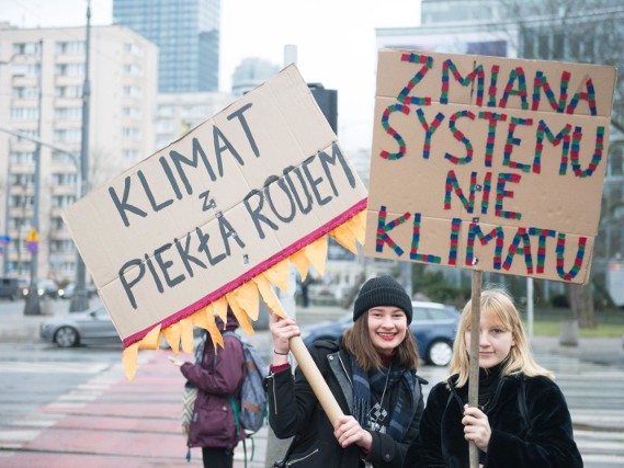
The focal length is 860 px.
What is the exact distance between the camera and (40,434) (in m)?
10.3

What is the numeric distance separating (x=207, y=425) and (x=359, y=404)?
7.04ft

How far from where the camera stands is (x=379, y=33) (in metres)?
48.3

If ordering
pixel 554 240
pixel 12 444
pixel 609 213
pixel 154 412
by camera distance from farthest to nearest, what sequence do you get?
pixel 609 213 → pixel 154 412 → pixel 12 444 → pixel 554 240

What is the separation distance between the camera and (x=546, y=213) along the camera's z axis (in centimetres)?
342

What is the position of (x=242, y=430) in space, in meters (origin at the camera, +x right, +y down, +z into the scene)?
(-0.46, 1.30, 5.68)

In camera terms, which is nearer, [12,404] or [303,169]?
[303,169]

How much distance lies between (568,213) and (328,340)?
1.25m

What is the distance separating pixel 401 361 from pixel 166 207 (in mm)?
1280

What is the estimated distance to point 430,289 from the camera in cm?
4705

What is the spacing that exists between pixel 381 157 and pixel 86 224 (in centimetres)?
140

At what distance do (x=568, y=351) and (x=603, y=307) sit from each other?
24539 millimetres

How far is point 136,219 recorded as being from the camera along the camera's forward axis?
3.94m

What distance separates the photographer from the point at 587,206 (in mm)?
3399

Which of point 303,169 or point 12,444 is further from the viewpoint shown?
point 12,444

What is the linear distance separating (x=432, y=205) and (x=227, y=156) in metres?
1.02

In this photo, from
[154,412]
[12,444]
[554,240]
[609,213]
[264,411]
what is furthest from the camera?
[609,213]

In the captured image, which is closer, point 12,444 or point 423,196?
point 423,196

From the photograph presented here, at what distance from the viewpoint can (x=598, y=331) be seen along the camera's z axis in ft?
105

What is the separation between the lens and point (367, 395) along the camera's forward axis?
373cm

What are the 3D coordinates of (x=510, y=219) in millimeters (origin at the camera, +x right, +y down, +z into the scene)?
(799, -57, 3451)

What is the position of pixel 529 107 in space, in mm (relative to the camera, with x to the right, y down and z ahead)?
(877, -510, 3462)

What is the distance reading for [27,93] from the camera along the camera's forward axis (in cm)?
5821
